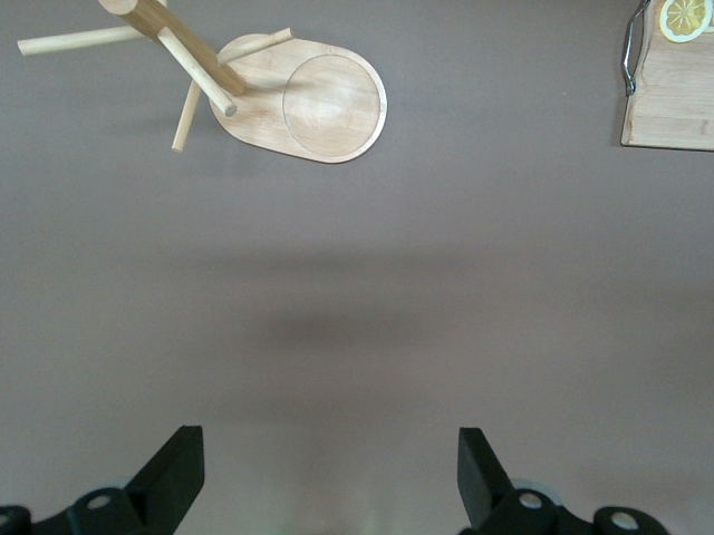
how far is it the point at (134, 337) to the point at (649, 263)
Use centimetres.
Approximately 72.7 cm
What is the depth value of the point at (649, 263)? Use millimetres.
Approximately 602 mm
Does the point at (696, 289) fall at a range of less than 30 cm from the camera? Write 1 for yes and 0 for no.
0
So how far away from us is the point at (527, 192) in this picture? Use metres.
Approximately 0.572 m
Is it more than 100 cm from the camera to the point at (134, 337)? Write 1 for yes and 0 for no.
0
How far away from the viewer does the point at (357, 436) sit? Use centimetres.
Approximately 64.7 cm
